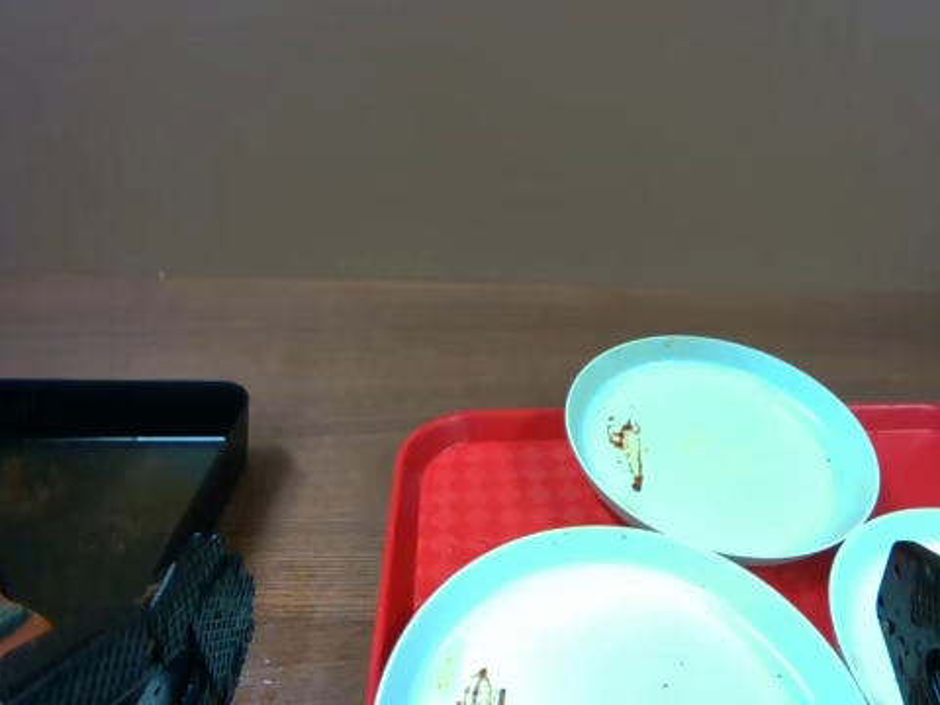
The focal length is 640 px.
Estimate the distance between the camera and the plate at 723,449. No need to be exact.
around 40 centimeters
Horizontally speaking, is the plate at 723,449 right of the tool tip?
yes
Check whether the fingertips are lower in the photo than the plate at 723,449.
yes
